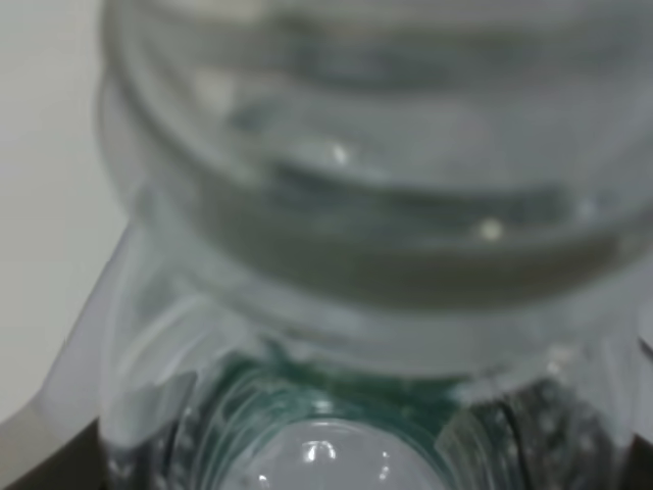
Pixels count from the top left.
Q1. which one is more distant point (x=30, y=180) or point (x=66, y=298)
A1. Point (x=66, y=298)

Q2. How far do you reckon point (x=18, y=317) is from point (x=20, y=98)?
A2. Around 16.7 centimeters

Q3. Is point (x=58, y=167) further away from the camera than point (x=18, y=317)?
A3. No

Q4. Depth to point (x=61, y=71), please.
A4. Around 21.3 centimeters

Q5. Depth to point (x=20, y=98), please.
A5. Around 20.8 centimeters

